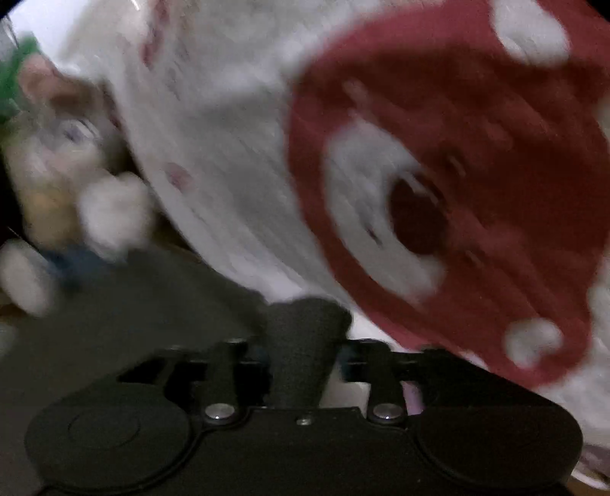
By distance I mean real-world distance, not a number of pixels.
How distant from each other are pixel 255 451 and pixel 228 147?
0.255 metres

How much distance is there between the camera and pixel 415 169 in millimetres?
135

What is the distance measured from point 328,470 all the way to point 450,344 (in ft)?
0.542

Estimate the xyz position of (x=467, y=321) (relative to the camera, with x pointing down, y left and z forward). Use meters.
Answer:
(0.037, -0.104, 0.155)

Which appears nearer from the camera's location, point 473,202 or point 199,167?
point 473,202

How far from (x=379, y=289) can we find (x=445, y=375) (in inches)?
5.21

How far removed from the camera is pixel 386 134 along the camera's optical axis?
0.448 feet

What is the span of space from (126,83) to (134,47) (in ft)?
0.297

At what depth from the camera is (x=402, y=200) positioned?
0.151m

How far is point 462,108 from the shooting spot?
100 millimetres

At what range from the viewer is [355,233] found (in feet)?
0.627

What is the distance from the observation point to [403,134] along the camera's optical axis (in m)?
0.130

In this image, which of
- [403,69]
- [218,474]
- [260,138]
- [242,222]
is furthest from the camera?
[242,222]

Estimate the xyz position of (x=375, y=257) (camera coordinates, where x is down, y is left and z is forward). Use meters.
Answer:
(-0.003, -0.050, 0.188)

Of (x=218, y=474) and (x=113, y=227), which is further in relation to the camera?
(x=113, y=227)

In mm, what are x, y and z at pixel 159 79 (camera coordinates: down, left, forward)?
(-260, 204, 307)

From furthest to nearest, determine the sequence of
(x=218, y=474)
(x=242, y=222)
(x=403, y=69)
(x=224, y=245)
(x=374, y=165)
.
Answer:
1. (x=224, y=245)
2. (x=242, y=222)
3. (x=374, y=165)
4. (x=403, y=69)
5. (x=218, y=474)

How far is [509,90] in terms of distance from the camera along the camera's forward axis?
0.079 metres

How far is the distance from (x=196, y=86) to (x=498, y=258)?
0.308 m

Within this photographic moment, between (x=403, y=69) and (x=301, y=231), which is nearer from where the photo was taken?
(x=403, y=69)

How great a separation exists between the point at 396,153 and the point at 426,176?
2.0 cm

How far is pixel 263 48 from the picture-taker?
6.50 inches

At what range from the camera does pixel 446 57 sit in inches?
3.58
